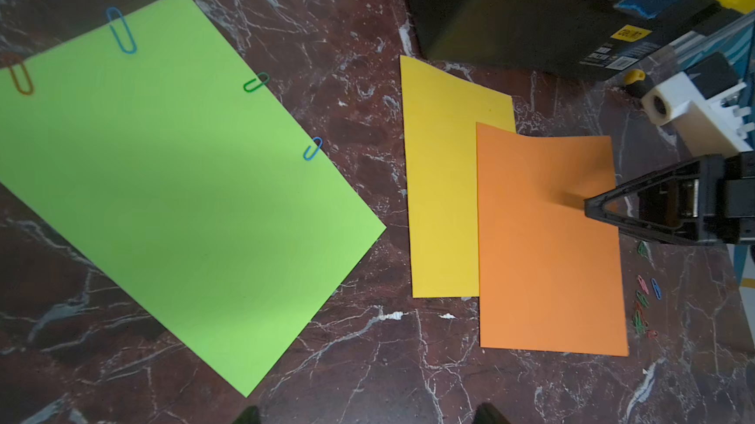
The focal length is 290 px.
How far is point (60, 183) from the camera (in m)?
0.159
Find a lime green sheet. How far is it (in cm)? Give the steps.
Pixel: (154, 193)
Endpoints: (85, 256), (250, 68)
Apparent span = √((250 - 85)² + (256 - 68)²) = 250 px
True span ≈ 15.3 cm
Distance = focal length · true span / apparent span = 290 · 15.3 / 250 = 17.7 cm
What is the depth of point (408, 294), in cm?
23.8
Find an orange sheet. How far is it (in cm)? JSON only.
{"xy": [545, 260], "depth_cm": 30.9}
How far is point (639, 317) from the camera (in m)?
0.371
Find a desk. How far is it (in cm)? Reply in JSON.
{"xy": [403, 374], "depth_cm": 22.5}
